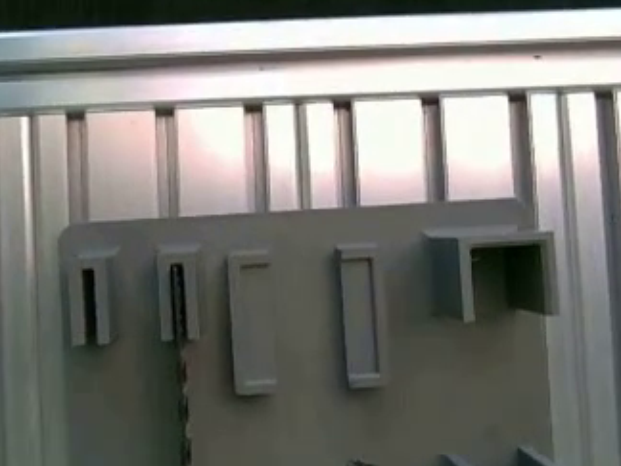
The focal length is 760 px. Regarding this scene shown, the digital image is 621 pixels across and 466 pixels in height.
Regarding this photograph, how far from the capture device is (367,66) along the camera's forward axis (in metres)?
0.343

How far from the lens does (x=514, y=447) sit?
34.2 cm

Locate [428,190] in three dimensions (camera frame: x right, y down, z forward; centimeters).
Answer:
(5.2, -1.9, 34.8)

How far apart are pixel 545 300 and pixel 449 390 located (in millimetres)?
61

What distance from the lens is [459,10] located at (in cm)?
115.4

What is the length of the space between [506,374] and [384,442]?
0.198 ft

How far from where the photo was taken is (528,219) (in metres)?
0.347

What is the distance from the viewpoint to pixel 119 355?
0.322 m

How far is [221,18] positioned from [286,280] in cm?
86.3

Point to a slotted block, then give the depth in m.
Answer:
(173, 296), 0.303 m

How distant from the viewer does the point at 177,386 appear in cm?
32.4

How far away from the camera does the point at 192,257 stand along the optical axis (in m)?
0.305

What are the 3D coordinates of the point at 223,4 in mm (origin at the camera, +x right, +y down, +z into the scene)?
(-130, -341, 1111)

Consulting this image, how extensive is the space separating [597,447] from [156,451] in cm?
19.2

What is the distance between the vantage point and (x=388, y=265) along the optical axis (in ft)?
1.102

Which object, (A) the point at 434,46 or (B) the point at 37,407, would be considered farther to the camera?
(A) the point at 434,46
